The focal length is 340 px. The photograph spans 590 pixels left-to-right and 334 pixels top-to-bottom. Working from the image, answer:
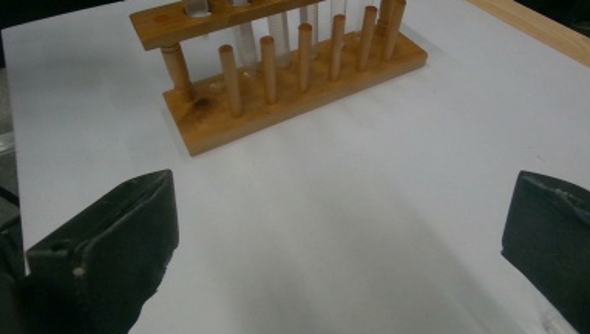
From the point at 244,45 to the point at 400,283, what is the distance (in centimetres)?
20.6

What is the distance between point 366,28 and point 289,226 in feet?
0.56

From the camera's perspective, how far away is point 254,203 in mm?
236

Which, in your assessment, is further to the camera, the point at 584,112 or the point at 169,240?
the point at 584,112

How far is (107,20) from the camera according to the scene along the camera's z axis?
0.39m

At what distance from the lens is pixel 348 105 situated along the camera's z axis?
296 mm

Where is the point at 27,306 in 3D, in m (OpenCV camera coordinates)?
(-0.043, 0.022, 0.055)

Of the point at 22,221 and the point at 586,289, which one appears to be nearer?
the point at 586,289

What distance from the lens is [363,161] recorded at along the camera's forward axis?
0.846 ft

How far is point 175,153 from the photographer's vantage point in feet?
0.87

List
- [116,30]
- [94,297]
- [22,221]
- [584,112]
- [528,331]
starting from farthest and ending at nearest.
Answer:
[116,30], [584,112], [22,221], [528,331], [94,297]

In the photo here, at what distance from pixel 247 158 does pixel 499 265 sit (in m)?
0.19

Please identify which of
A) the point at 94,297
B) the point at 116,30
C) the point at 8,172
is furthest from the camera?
the point at 8,172

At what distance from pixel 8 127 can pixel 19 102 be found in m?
1.07

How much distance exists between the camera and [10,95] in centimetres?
30.9

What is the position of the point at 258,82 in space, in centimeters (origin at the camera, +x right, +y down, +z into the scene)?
(-3.1, -7.3, 29.2)

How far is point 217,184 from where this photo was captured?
0.25 meters

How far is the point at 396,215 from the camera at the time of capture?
22.8 cm

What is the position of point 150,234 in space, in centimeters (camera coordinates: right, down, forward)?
(-3.1, 1.5, 7.4)

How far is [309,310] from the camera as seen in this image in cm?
19.2

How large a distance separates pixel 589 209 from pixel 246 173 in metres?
0.21

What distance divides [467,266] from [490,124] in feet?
0.45

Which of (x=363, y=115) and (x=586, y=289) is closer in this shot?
(x=586, y=289)
